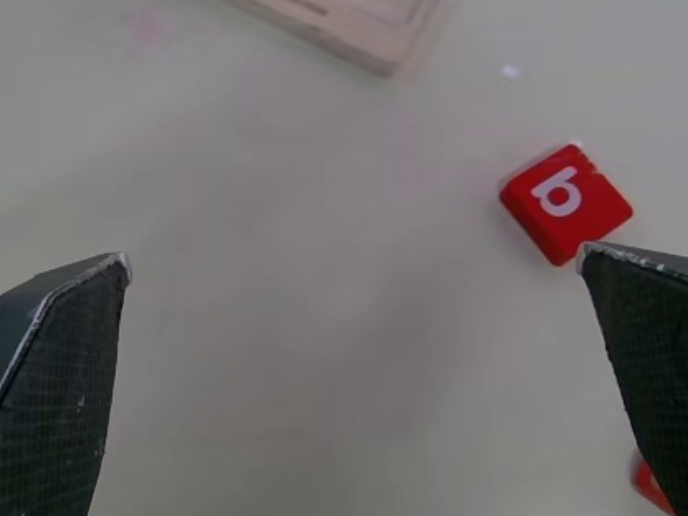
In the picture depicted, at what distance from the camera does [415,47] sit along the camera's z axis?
0.227 metres

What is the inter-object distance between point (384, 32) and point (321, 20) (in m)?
0.022

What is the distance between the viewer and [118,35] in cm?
21.0

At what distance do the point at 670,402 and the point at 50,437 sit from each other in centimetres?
7.2

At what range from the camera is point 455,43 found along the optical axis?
23.0 centimetres

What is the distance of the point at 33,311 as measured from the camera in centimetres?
6.9

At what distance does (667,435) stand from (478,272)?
11.6 cm

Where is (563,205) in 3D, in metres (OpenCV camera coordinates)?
(0.067, -0.016, 0.206)

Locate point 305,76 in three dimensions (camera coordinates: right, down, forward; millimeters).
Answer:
(-13, -60, 215)

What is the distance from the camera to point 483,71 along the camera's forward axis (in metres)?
0.227

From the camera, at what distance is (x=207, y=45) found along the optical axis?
21.4 centimetres

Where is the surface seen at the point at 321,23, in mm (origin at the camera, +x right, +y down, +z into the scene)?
(-8, -81, 225)

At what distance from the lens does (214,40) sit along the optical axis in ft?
0.707

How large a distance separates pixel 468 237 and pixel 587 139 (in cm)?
5.8

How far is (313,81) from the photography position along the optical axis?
21.5 centimetres

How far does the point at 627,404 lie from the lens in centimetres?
9.3

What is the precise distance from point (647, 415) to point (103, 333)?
7.3cm

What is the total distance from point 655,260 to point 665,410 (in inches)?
0.76
